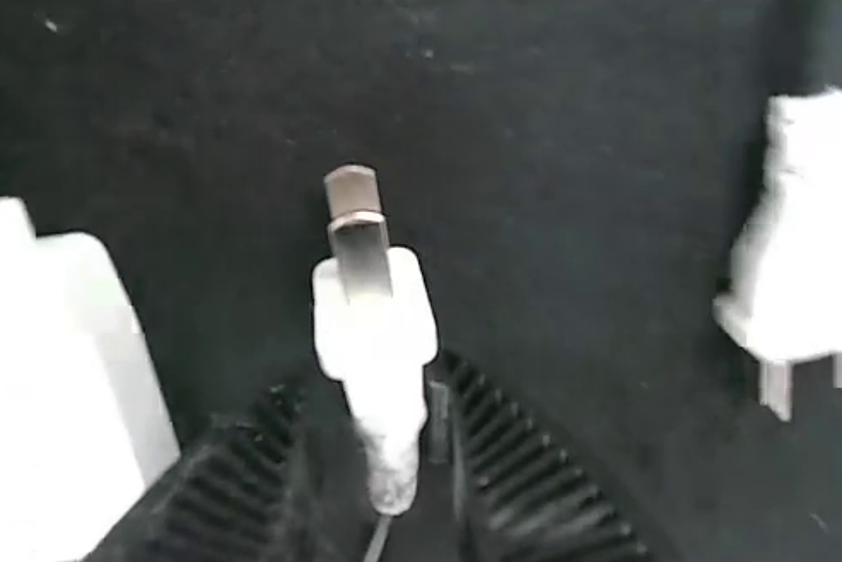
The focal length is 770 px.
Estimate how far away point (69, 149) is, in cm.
11.2
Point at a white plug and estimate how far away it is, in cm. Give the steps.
Position in the image: (815, 265)
Opposite edges: (774, 97), (824, 355)
Span in pixels = sqrt((824 - 774)^2 + (355 - 97)^2) = 263 px
Physical span: about 4.0 cm
Distance = focal length * physical span / span in pixels = 770 * 4.0 / 263 = 11.7 cm
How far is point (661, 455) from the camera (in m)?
0.141
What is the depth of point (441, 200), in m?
0.118
